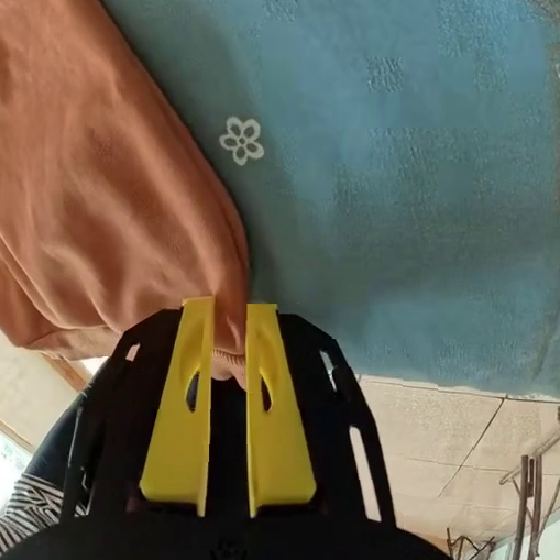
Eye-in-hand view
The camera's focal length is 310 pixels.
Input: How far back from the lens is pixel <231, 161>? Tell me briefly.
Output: About 15.1 cm.
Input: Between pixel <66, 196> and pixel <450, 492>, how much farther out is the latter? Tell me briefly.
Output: Just about 123.9 cm.
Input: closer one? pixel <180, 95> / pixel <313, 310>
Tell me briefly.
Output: It's pixel <180, 95>.
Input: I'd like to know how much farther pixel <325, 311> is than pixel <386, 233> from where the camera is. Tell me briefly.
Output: Just about 4.1 cm.
